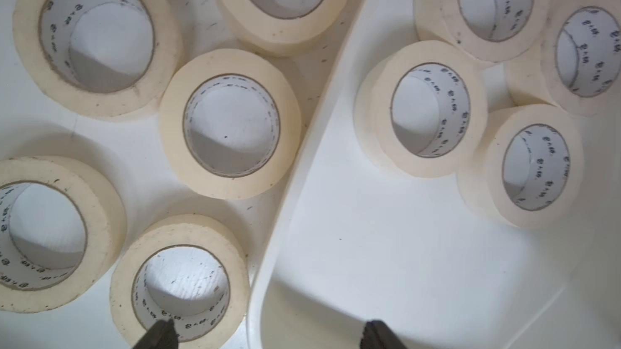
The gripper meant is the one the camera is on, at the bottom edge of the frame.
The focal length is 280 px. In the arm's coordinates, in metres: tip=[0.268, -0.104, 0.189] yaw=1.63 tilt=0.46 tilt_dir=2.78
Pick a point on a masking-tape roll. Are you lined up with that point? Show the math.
Masking-tape roll: at (11, 282)
Spot straight below the gripper: (234, 220)
Offset right in the picture ≈ -0.175 m
Offset up in the picture ≈ -0.033 m
Picture right, in the arm's axes = (cos(yaw), sin(yaw)) = (cos(1.63), sin(1.63)) = (-0.059, 0.998)
Picture up, in the arm's axes = (-sin(yaw), cos(yaw)) = (-0.998, -0.059)
Move = offset right × picture right + offset up × picture up = -0.175 × (-0.059, 0.998) + (-0.033) × (-0.998, -0.059) = (0.043, -0.173) m
Goal = tip + move = (0.268, -0.104) + (0.043, -0.173) = (0.311, -0.277) m
Distance to move = √(0.043² + (-0.173)²) = 0.178 m
Lined up (within 0.02 m)? 0.178 ≥ 0.02, so no
